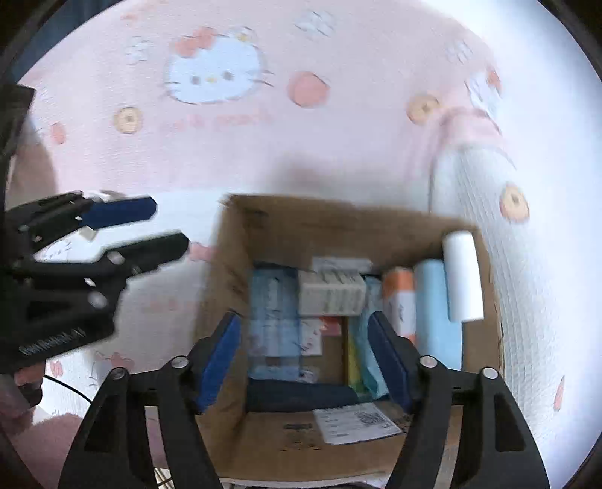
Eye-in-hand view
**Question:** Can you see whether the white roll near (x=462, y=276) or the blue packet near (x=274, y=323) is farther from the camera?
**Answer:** blue packet

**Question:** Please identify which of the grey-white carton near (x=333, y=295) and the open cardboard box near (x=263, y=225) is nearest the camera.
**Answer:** open cardboard box

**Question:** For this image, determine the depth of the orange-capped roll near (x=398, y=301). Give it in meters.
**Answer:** 0.295

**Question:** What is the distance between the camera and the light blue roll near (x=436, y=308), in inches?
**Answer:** 10.2

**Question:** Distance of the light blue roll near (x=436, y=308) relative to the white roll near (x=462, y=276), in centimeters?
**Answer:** 5.4

